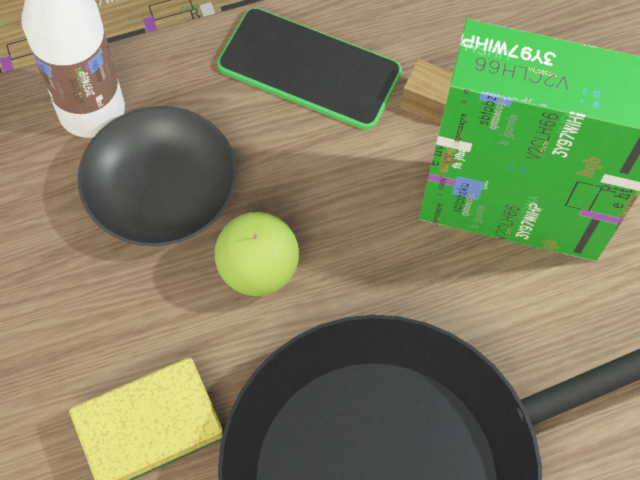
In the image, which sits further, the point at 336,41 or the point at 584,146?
the point at 336,41

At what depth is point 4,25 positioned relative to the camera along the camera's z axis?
1865 mm

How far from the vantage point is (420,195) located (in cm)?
94.0

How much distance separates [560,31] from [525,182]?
0.820ft

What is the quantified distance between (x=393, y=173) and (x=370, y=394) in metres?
0.203

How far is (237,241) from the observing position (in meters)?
0.852

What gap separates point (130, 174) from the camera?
0.939m

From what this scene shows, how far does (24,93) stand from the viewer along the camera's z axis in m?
0.975

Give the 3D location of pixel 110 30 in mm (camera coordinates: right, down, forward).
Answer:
(-362, -362, 1864)

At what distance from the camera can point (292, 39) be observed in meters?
0.994

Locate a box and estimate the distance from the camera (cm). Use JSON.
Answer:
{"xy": [537, 141], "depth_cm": 77.0}

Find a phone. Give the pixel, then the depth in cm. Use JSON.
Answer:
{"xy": [310, 68], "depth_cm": 98.2}

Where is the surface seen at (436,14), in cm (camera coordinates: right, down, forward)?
(11.0, -21.3, 101.9)

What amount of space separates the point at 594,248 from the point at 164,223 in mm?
362

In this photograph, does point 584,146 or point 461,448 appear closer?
point 584,146

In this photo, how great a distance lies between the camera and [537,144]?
774 millimetres

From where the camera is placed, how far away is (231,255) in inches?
33.53

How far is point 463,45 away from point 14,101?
0.436 metres

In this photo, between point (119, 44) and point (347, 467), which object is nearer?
point (347, 467)
